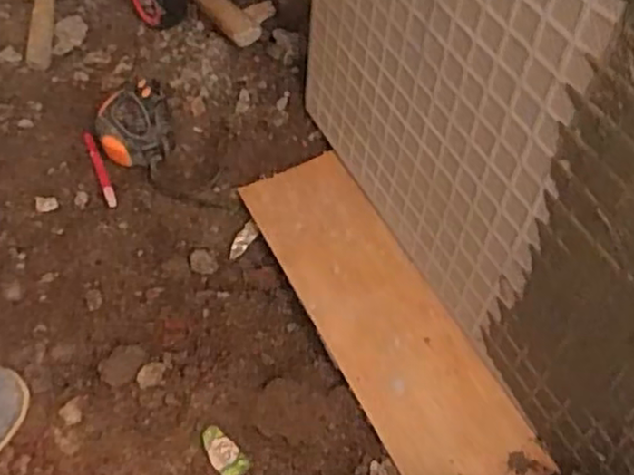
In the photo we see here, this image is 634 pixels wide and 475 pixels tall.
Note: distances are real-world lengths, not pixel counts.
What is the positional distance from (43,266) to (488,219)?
0.449m

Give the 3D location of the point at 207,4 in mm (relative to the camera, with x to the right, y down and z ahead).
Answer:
(-134, -287, 798)

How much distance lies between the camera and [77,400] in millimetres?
606

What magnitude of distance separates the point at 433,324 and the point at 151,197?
0.331m

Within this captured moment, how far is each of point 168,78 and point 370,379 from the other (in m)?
0.435

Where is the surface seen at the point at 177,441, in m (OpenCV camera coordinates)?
(-0.117, 0.171, 0.573)

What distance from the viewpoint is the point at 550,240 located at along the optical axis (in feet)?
1.378

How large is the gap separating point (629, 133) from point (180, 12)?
2.063ft

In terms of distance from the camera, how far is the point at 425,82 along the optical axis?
19.38 inches

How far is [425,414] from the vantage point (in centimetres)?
55.0

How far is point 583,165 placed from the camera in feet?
1.215

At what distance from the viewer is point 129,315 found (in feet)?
2.133

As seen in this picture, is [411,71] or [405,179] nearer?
[411,71]

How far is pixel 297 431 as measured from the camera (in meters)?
0.567

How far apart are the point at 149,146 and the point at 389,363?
14.15 inches

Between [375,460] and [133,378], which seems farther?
[133,378]

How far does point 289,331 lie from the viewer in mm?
622

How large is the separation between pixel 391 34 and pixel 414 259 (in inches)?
8.10

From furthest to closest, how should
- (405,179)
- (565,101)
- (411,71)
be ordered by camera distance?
(405,179)
(411,71)
(565,101)

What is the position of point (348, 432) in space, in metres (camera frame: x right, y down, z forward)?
(0.028, 0.165, 0.559)

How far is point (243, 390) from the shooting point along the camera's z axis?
0.595 metres

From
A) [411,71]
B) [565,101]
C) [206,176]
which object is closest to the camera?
[565,101]

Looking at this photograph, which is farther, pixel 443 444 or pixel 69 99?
pixel 69 99
